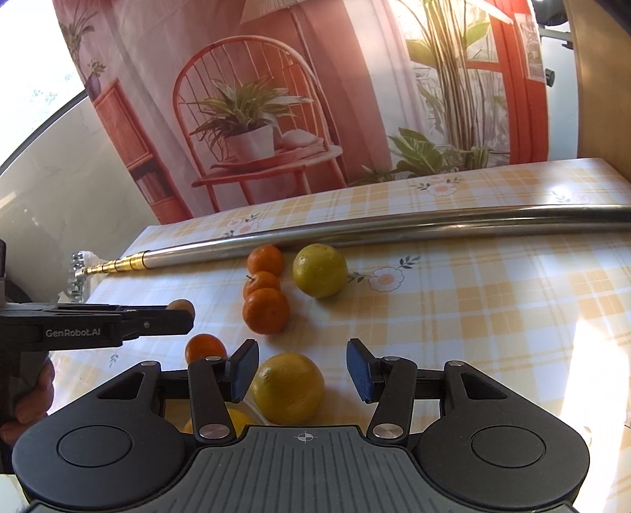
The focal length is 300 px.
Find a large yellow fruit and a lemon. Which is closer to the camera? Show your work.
Large yellow fruit: at (288, 385), depth: about 16.6 cm
Lemon: at (320, 271), depth: about 24.3 cm
Comparison: 16.6 < 24.3
Closer to the camera: large yellow fruit
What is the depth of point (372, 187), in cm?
39.1
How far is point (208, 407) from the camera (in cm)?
6.8
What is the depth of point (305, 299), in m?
0.27
